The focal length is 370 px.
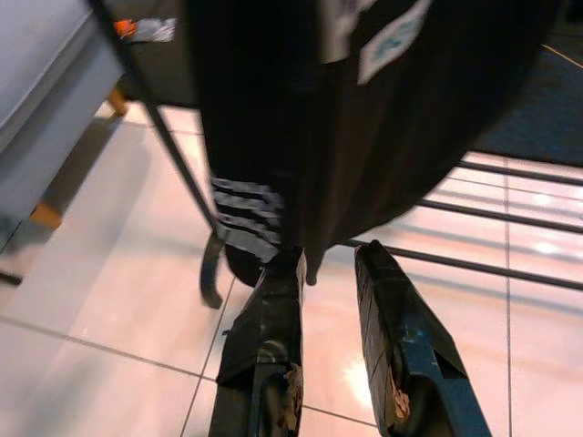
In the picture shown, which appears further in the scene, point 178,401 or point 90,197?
point 90,197

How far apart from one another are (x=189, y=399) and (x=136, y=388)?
0.343ft

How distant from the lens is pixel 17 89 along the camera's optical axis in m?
0.579

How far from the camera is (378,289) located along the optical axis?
0.077 meters

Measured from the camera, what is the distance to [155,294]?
2.462 feet

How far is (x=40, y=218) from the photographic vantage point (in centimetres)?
77.8

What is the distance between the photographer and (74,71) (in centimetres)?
69.1

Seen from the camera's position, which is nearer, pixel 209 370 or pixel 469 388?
pixel 469 388

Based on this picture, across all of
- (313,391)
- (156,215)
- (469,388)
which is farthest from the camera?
(156,215)

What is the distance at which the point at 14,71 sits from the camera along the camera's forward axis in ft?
1.904

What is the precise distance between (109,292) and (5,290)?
239 millimetres

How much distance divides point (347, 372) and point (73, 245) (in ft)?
2.117

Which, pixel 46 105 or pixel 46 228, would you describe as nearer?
pixel 46 105

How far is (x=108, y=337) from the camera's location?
0.721 meters

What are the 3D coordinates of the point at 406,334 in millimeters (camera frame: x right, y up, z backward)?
(21, -22, -67)

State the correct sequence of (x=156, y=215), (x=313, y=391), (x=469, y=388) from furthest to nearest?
(x=156, y=215), (x=313, y=391), (x=469, y=388)

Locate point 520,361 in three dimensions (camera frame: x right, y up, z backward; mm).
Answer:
(396, -257, -635)

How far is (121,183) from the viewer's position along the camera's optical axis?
87.3 centimetres

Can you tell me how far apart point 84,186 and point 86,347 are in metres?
0.379

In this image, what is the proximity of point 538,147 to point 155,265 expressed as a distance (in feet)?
2.896

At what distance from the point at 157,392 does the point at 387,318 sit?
71.7 centimetres

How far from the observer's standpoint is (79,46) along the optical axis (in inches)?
26.62

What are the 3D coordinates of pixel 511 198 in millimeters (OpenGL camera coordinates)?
(467, 34, -780)
